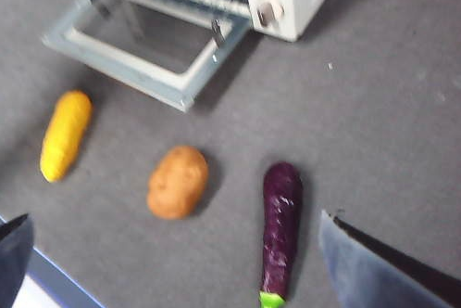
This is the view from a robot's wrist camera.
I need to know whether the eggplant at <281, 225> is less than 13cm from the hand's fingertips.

no

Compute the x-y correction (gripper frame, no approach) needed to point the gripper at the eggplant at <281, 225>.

right by 10.5cm / down by 16.6cm

